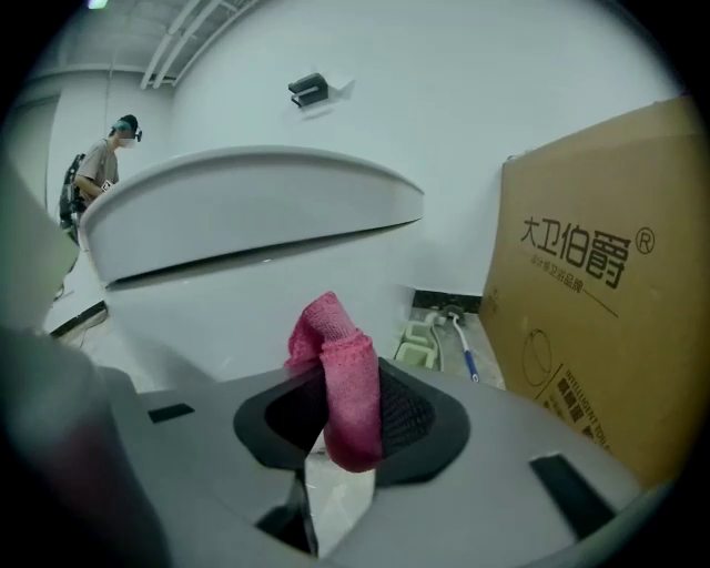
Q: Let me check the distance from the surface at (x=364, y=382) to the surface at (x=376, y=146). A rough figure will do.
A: 77 centimeters.
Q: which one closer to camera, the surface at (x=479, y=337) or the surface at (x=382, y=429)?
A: The surface at (x=382, y=429).
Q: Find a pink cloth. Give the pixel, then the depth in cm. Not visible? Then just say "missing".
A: (x=335, y=378), 9 centimeters
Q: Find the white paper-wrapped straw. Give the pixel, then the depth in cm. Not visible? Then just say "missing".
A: missing
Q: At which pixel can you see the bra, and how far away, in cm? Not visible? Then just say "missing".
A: missing
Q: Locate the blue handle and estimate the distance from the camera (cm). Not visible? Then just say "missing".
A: (x=472, y=365), 44 centimeters
